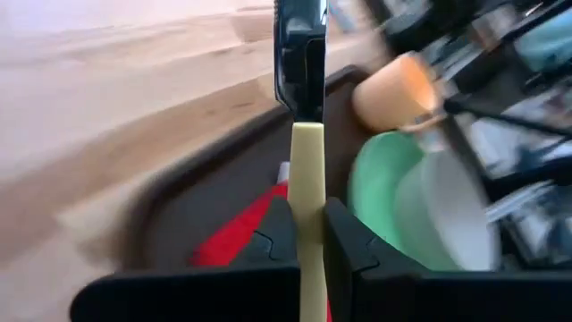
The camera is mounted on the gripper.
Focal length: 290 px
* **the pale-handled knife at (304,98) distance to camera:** 4.2in.
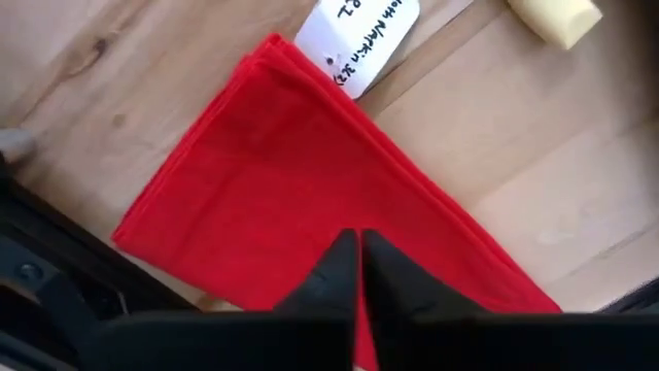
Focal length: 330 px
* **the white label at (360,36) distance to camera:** 5.2in.
